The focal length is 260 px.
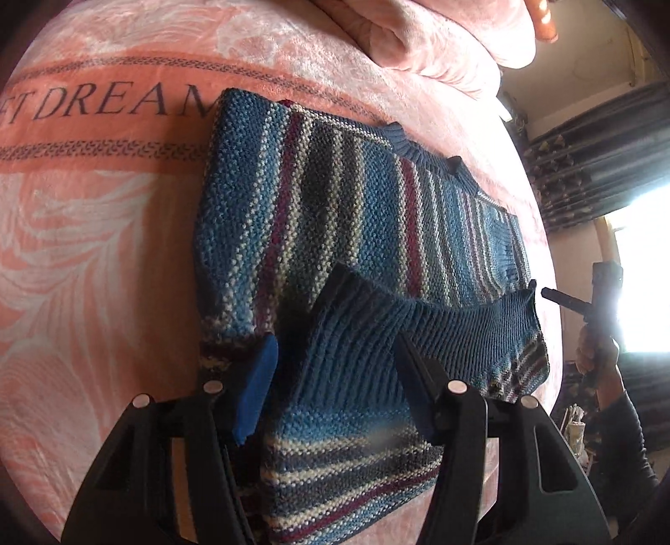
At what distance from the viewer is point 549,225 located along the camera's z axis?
69.33 inches

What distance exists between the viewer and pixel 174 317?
122mm

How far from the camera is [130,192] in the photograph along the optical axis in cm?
11.6

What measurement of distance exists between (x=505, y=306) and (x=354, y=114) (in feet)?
0.967

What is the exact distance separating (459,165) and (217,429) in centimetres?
39.2

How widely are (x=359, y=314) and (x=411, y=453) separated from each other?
0.119 m

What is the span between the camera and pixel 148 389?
4.08 inches

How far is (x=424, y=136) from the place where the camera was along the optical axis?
312 millimetres

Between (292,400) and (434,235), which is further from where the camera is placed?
(434,235)

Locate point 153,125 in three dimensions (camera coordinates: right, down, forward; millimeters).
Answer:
(-131, -107, 126)

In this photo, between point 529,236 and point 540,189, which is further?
point 540,189

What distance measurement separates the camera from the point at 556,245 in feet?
5.807

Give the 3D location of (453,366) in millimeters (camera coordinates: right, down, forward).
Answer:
(104, 81, 203)

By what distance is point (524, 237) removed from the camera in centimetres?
47.5

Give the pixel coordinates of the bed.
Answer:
(105, 252)

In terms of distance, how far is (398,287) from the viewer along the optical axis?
184 mm

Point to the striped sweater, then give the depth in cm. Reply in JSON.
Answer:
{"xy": [335, 218], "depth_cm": 16.5}

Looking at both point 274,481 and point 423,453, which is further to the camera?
point 423,453

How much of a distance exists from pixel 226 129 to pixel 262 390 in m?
0.147
